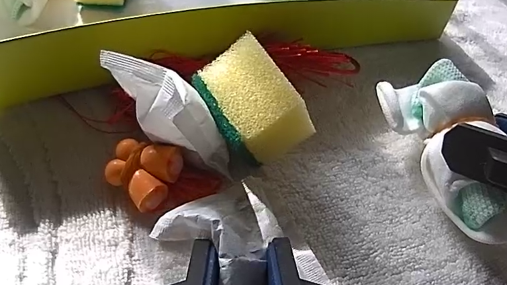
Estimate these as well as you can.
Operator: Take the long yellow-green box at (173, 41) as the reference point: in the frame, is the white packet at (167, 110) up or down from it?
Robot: down
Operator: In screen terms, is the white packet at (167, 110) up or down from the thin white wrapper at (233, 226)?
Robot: up
